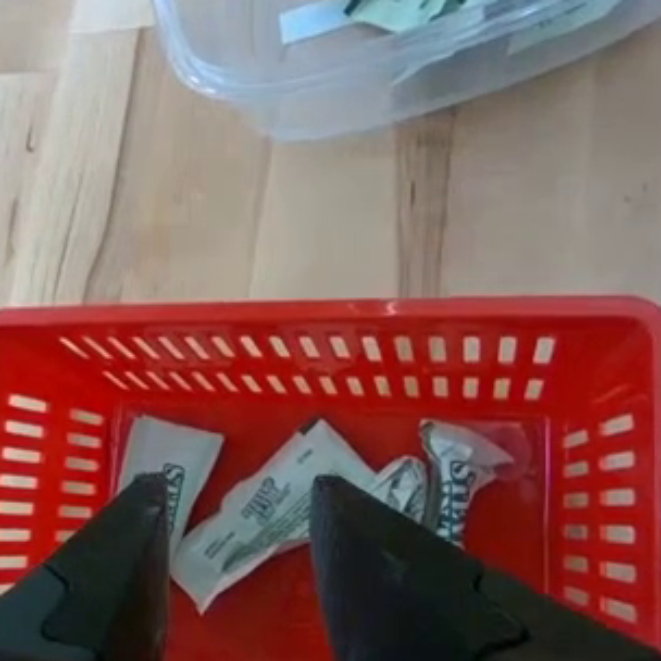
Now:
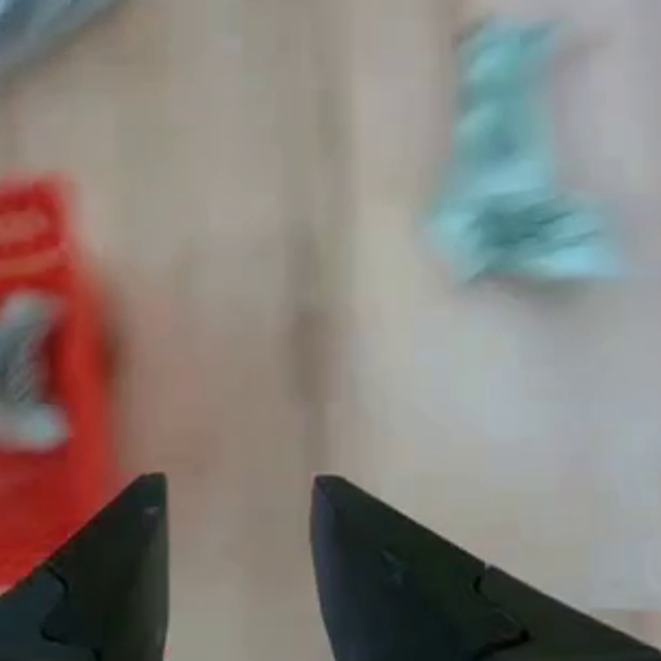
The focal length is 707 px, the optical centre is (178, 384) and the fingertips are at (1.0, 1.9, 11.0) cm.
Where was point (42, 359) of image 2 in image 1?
[471, 518]
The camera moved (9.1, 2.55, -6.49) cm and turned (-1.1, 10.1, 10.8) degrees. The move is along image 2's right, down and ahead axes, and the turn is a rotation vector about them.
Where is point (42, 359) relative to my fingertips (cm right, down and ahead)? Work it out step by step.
In image 1: (471, 518)
Lens distortion: small
Without the rotation = (471, 518) rotated by (1.1, -10.1, -10.8) degrees = (351, 454)
Disparity in x = 351 - 42 = 309 px
Pixels from centre = 351 - 178 = 173 px
Depth = (focal length * move right - pixels from centre * move ahead) / disparity = (707 * 9.1 - 173 * (-6.49)) / 309 = (6433.7 - (-1122.77)) / 309 = 7556.47 / 309 = 24.5 cm
Right of the camera = (x - centre x) * depth / focal length = (42 - 178) * 24.5 / 707 = -4.7 cm
Down from the camera = (y - centre y) * depth / focal length = (359 - 384) * 24.5 / 707 = -0.9 cm
Offset = (right, down, depth) - fingertips = (-4.7, -0.9, 24.5) - (1.0, 1.9, 11.0) = (-5.7, -2.8, 13.5) cm
If I closed now, would that point be between the fingertips? no
